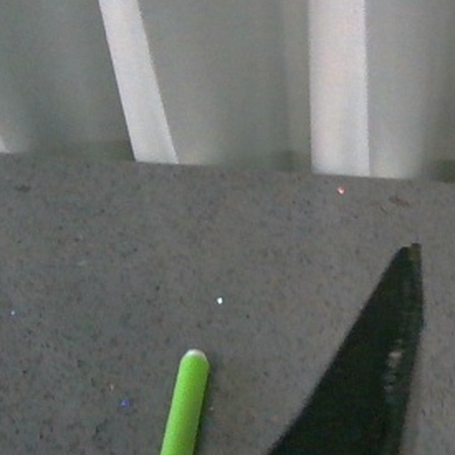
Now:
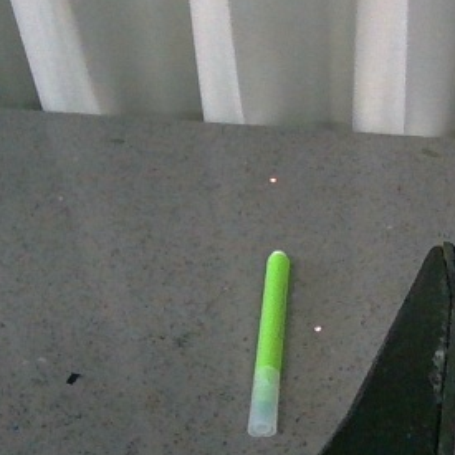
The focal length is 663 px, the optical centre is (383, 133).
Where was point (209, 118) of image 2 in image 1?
[138, 156]
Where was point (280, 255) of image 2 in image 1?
[196, 357]
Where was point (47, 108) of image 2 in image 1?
out of view
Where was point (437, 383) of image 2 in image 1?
on the gripper
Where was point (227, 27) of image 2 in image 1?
[145, 54]
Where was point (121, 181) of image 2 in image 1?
[18, 244]
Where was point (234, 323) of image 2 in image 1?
out of view
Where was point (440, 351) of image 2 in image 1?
on the gripper
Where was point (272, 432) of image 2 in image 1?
out of view
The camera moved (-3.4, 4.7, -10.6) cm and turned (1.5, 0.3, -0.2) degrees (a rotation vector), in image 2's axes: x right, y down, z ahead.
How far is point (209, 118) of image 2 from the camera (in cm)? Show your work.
In image 1: (138, 156)
Lens distortion: small
With the camera's turn undone = (138, 156) rotated by (-1.5, -0.3, 0.2) degrees = (134, 173)
Shift in x = 134 − 209 = -75 px
Pixels from centre = 134 − 383 = -249 px
Depth = (focal length × move right − pixels from centre × move ahead) ÷ shift = (663 × (-3.4) − (-249) × (-10.6)) ÷ (-75) = (-2254.2 − 2639.4) ÷ (-75) = -4893.6 ÷ (-75) = 65.2 cm
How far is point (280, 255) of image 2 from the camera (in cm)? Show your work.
In image 1: (196, 357)
Lens distortion: small
With the camera's turn undone = (196, 357) rotated by (-1.5, -0.3, 0.2) degrees = (190, 376)
Shift in y = 376 − 255 = 121 px
Pixels from centre = 376 − 133 = 243 px
Depth = (focal length × move down − pixels from centre × move ahead) ÷ shift = (663 × 4.7 − 243 × (-10.6)) ÷ 121 = (3116.1 − (-2575.8)) ÷ 121 = 5691.9 ÷ 121 = 47.0 cm
